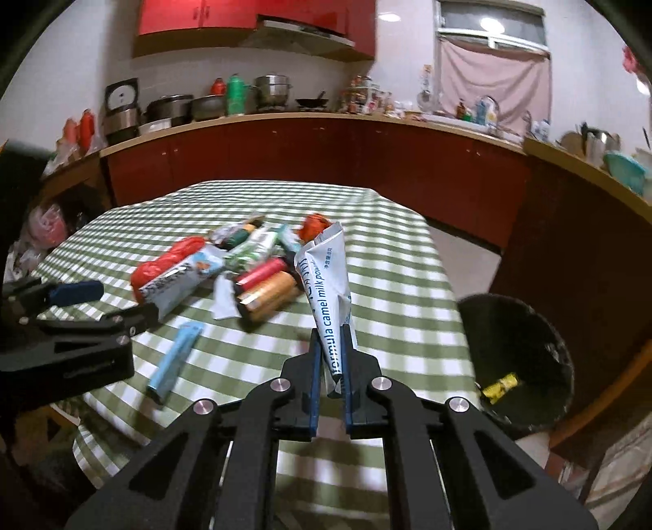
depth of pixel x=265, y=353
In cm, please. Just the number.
17.7
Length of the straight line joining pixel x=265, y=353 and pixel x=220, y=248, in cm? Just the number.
15.1
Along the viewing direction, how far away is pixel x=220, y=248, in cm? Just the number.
27.1
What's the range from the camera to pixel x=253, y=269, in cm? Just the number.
22.5
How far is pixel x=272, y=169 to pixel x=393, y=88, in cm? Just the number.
148.3
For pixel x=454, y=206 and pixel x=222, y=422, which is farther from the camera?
pixel x=454, y=206
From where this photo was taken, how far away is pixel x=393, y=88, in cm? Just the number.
184.3
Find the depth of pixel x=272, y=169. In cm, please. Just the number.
154.4
